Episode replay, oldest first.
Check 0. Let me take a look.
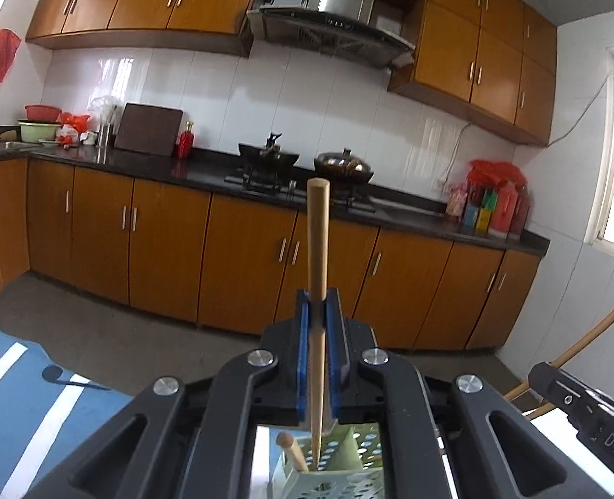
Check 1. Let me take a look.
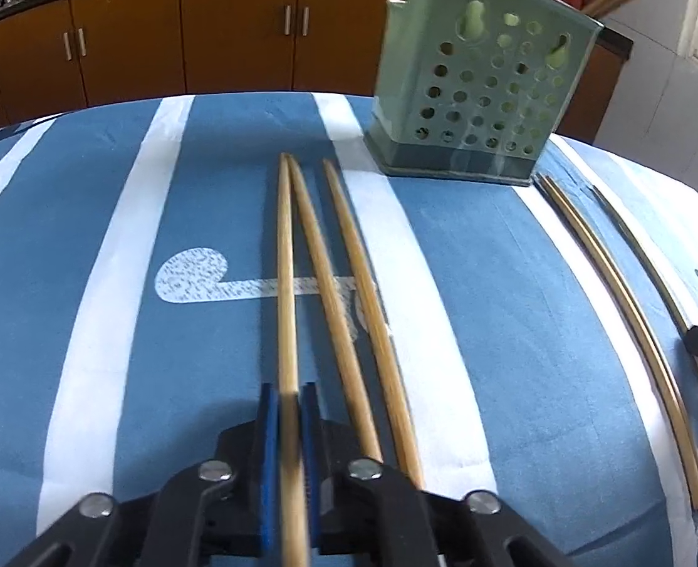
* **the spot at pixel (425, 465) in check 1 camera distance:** 0.4ft.
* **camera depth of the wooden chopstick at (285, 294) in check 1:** 0.5ft.
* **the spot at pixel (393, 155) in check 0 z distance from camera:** 6.1ft.
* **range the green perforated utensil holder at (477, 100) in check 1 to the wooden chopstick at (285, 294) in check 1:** 0.6ft.
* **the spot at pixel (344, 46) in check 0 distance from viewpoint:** 4.7ft.
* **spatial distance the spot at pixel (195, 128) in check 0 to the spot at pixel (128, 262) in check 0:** 3.0ft.
